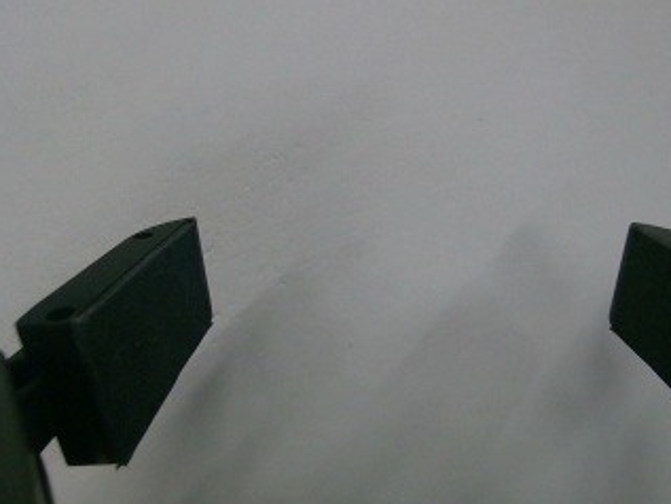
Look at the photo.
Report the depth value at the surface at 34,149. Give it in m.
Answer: 0.148 meters
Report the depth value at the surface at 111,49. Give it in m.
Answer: 0.163 meters
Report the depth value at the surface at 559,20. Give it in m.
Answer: 0.158 meters
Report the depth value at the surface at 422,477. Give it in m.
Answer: 0.103 meters
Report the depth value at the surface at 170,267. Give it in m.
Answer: 0.086 meters
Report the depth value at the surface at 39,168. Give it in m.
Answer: 0.145 meters
